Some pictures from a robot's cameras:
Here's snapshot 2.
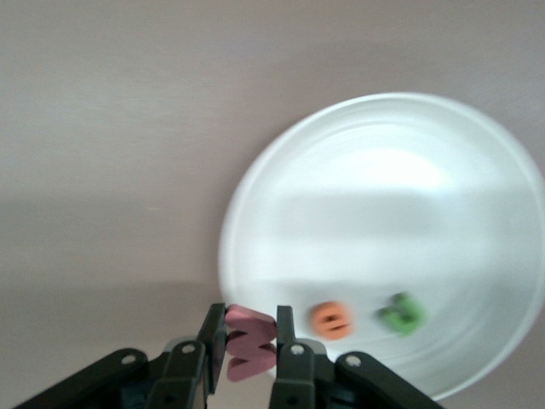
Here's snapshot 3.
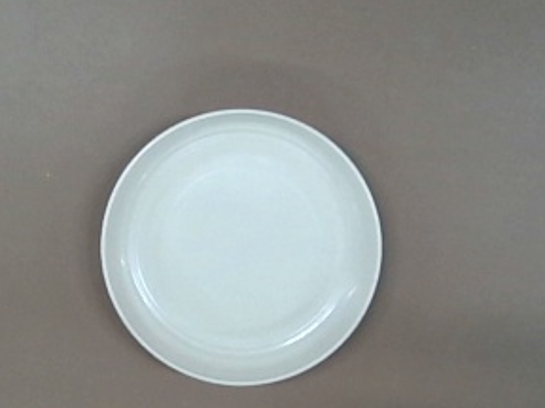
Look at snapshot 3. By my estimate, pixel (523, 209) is 0.55 metres from the camera.
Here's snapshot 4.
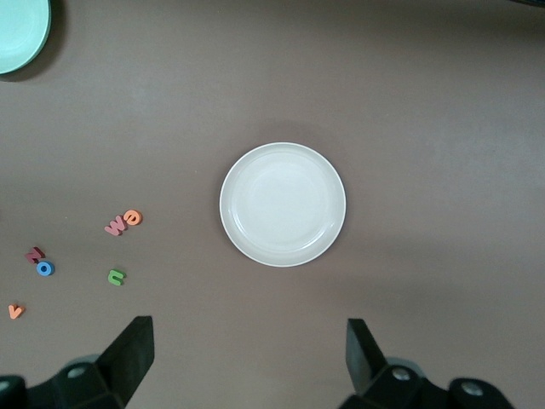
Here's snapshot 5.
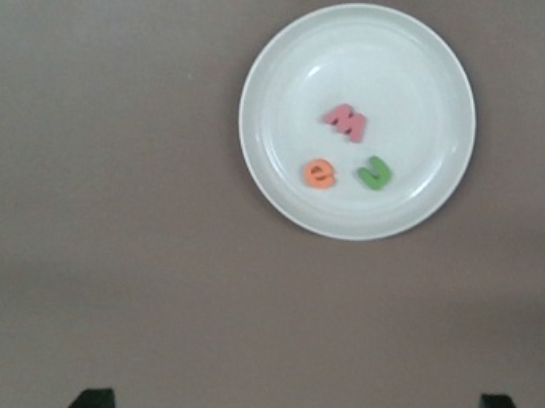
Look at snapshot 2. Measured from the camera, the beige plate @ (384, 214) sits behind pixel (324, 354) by 0.09 metres.
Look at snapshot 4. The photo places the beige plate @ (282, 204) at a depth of 0.54 metres.
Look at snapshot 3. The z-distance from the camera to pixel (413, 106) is 0.54 metres.
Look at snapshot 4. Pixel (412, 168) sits 0.53 metres from the camera.
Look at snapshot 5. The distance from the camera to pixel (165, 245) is 0.58 metres.
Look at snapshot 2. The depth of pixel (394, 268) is 0.22 metres.
